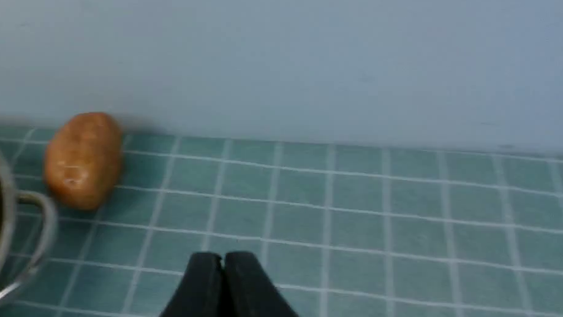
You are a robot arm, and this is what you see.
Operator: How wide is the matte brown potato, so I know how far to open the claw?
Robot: 0.064 m
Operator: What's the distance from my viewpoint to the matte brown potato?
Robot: 0.449 m
